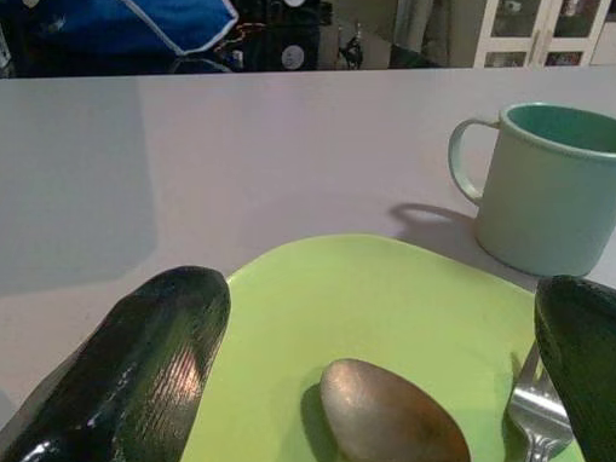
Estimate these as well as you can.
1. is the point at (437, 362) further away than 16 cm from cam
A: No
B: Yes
B: Yes
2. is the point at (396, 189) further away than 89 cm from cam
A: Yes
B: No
B: No
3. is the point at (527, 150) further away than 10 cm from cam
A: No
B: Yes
B: Yes
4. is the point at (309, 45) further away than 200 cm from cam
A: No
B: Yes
A: No
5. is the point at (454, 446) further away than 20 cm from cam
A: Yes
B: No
B: No
